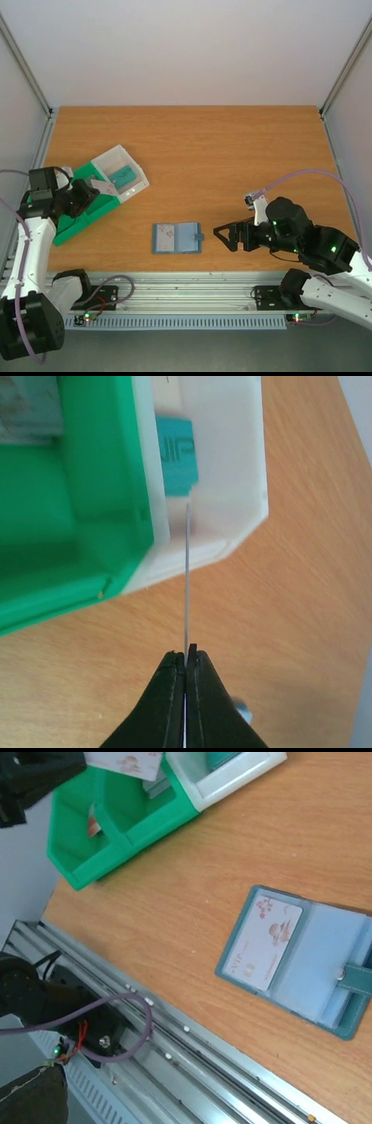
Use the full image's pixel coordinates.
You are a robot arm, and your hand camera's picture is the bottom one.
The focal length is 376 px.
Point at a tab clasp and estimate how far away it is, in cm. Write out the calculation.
Position in the image: (361, 979)
Edges: (358, 992), (365, 967)
Span in the image = √((365 − 358)² + (992 − 967)²) = 26 px
Physical span ≈ 2.1 cm
Depth = focal length × physical span ÷ span in the image = 376 × 2.1 ÷ 26 = 30.4 cm
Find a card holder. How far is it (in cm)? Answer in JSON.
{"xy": [323, 971], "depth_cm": 30.7}
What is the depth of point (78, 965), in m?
0.56
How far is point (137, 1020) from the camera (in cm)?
45.0
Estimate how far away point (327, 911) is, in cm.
32.5
